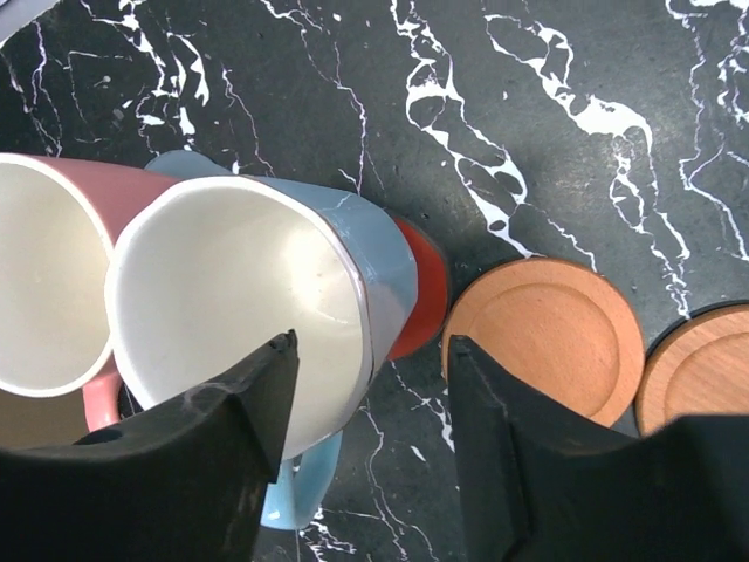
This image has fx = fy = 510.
### Does the red coaster at pixel [426, 316] appear on the left or right relative to the tool tip?
Options: left | right
right

### If I wanted my jaws lined up with the orange coaster at pixel [544, 313], how far would I slide sideways?
Options: 76 millimeters to the right | 76 millimeters to the left
76 millimeters to the right

### how much to nudge the hand left or right for the pink cup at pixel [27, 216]
Options: 127 millimeters to the right | 127 millimeters to the left
127 millimeters to the left

### Robot self-check: advance 140 millimeters in gripper direction; still short of the red coaster at pixel [426, 316]?
Options: No | Yes
No

### How far ahead of the fingertips, in the direction they point, is the orange coaster at pixel [544, 313]?
Options: 198 millimeters | 103 millimeters | 379 millimeters | 54 millimeters
54 millimeters

